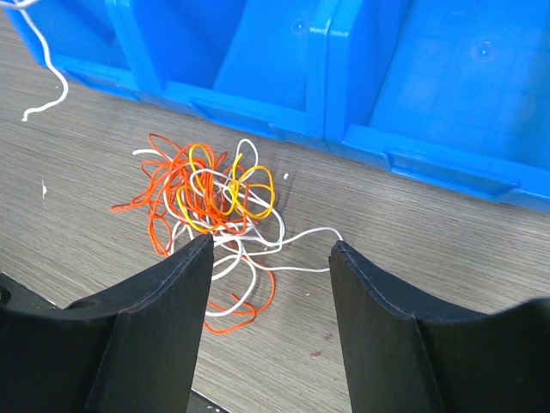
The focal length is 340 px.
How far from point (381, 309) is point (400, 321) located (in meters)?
0.012

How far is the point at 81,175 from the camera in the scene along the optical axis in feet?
1.159

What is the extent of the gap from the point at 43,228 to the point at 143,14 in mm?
255

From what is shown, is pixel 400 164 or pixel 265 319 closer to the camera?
pixel 400 164

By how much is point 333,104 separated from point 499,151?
0.422ft

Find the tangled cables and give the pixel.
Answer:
(210,194)

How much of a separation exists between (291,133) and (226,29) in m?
0.149

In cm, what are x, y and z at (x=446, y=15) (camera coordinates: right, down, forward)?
(13.4, -15.0, 26.2)

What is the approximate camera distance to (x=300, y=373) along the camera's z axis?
0.246 meters

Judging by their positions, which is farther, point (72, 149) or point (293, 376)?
point (72, 149)

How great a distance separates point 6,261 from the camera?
36.3cm

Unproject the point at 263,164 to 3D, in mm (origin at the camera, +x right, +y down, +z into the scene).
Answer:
(-11, -35, 289)

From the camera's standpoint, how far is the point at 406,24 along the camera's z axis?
0.884ft

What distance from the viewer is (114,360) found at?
61mm

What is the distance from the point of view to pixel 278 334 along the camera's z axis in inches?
10.11

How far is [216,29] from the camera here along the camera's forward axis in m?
0.300

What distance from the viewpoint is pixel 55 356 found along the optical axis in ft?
0.162

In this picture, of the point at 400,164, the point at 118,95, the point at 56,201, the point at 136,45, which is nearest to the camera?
the point at 400,164
